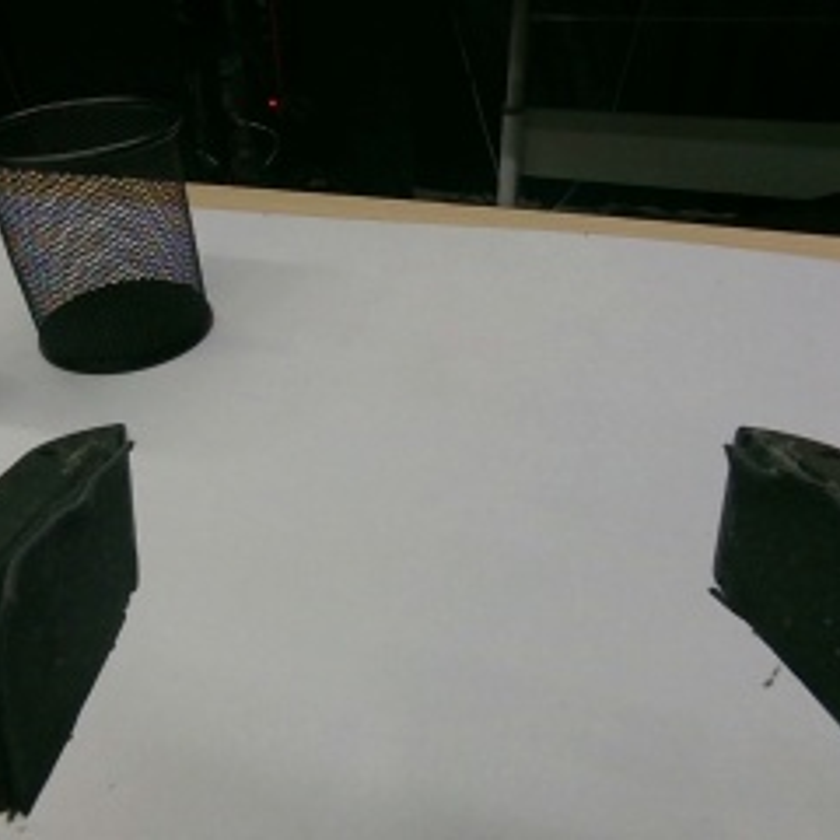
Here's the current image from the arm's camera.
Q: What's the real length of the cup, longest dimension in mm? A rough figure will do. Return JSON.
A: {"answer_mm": 126}
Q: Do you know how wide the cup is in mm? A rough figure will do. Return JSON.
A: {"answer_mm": 74}
